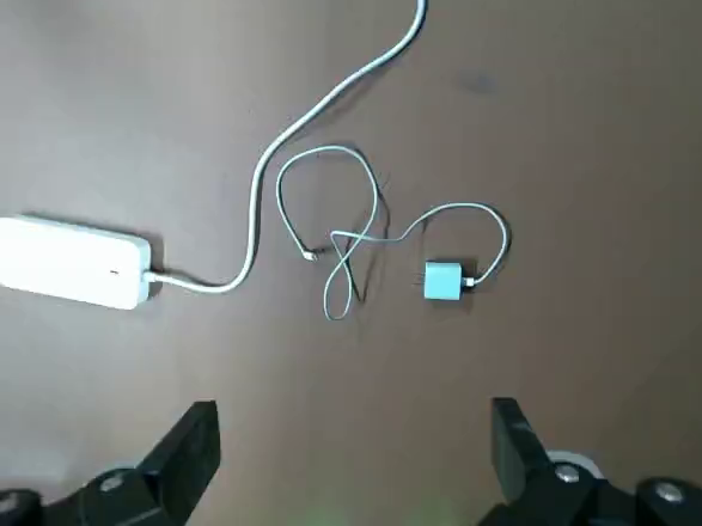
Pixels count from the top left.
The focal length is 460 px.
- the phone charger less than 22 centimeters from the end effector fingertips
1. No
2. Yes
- 1. No
